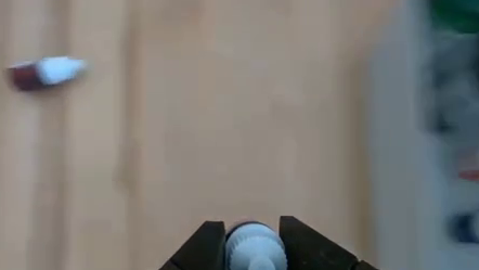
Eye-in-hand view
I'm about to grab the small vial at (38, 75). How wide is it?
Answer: 1.7cm
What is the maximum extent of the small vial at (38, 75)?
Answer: 4.9cm
